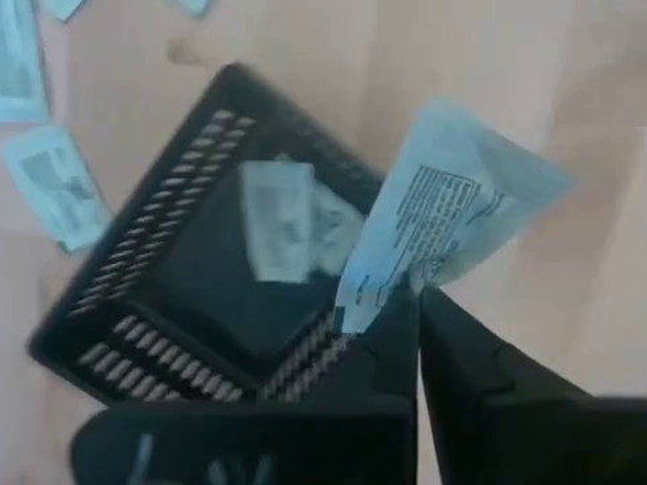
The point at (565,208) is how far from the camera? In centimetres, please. 22.0 centimetres
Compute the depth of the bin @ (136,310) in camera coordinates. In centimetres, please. 24.1 centimetres
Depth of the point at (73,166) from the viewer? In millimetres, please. 232 millimetres
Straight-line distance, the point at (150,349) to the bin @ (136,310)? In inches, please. 0.9 inches
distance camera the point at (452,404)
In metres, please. 0.067 metres
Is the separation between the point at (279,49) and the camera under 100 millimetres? No
